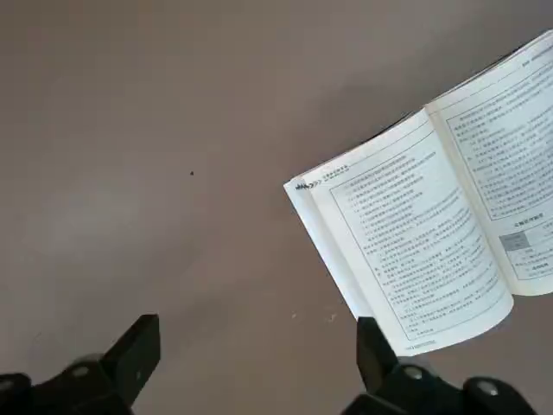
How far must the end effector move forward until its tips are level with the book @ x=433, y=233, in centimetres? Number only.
17.9
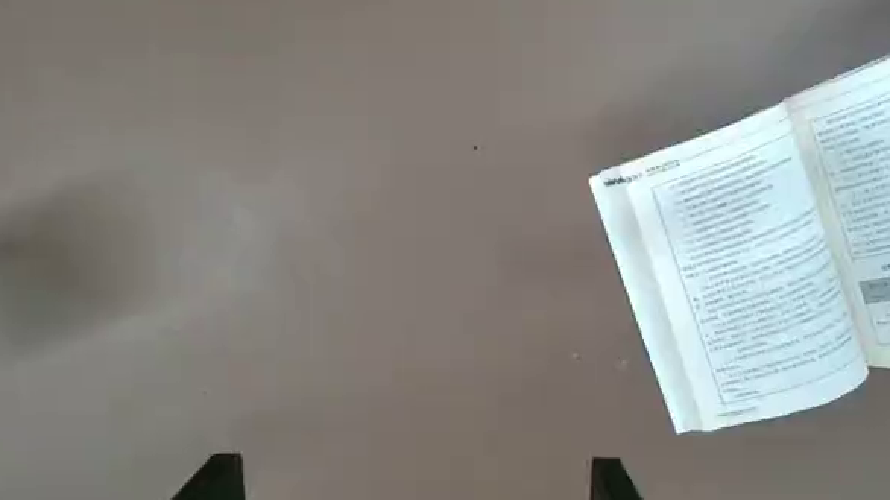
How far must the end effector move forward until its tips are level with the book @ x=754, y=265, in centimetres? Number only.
30.8
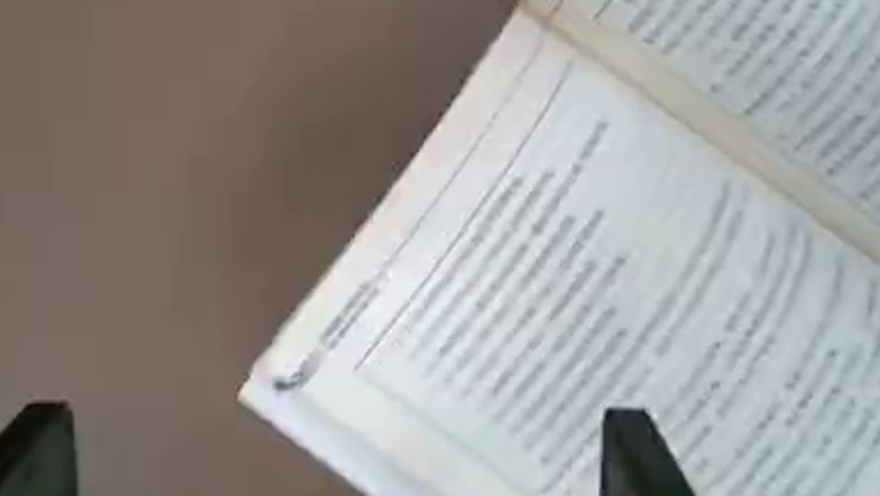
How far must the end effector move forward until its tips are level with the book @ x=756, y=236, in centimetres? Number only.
12.9
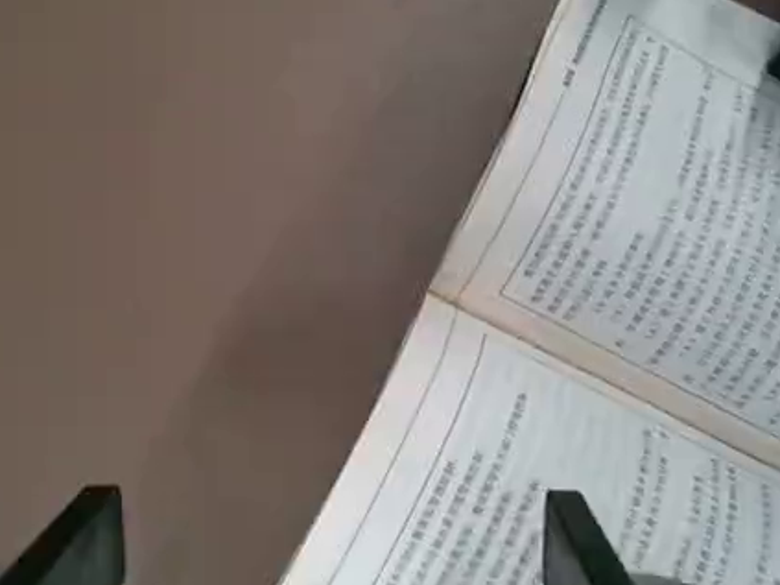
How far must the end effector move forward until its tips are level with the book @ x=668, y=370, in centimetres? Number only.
9.9
